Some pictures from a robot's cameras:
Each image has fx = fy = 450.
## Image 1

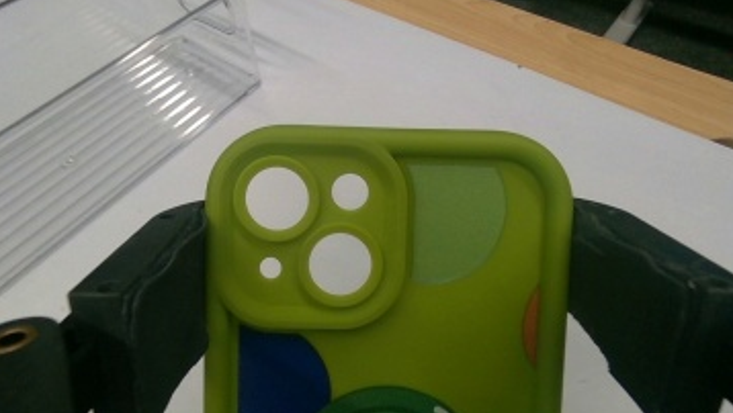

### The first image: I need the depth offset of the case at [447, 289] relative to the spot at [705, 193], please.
-17.1 cm

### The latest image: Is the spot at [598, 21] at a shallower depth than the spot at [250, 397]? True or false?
false

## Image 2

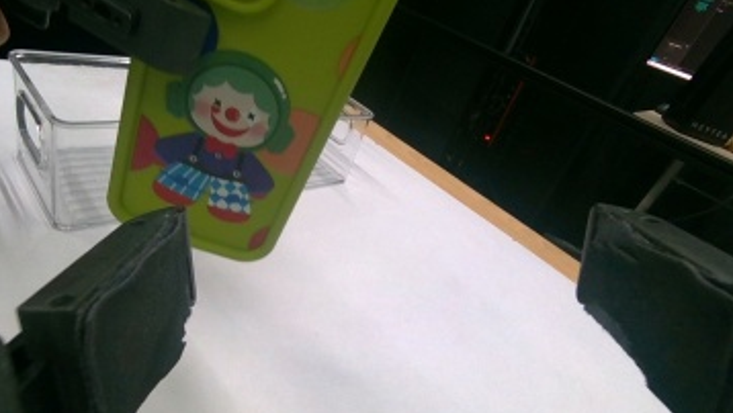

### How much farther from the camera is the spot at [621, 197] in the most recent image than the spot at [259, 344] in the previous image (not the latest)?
147.1 cm

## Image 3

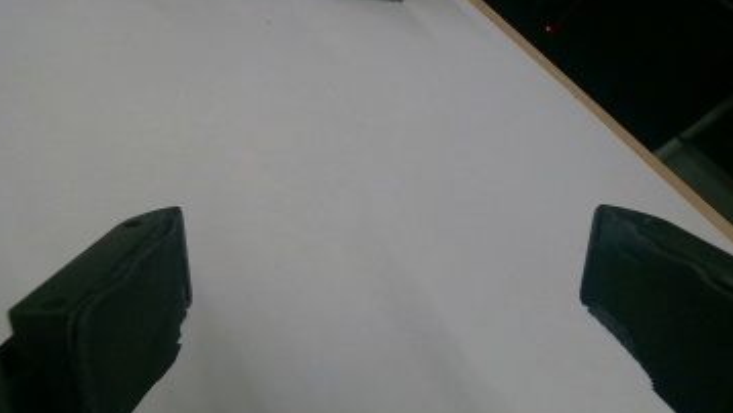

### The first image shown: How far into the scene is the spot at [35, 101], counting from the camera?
28.7 cm

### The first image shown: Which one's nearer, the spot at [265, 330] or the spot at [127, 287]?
the spot at [127, 287]

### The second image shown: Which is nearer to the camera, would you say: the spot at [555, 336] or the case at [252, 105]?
the case at [252, 105]

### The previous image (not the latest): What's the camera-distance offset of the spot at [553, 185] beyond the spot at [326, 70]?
155.1 cm

